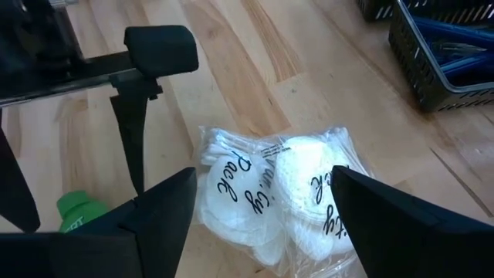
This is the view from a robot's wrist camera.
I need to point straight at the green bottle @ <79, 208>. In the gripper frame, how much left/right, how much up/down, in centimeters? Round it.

left 13 / down 6

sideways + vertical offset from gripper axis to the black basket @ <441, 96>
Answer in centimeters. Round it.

right 13 / up 2

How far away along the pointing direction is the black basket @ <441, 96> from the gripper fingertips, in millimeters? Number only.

79

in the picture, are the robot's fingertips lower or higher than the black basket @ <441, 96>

lower

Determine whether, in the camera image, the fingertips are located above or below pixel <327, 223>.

above

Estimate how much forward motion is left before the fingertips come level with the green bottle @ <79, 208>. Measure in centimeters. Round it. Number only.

6

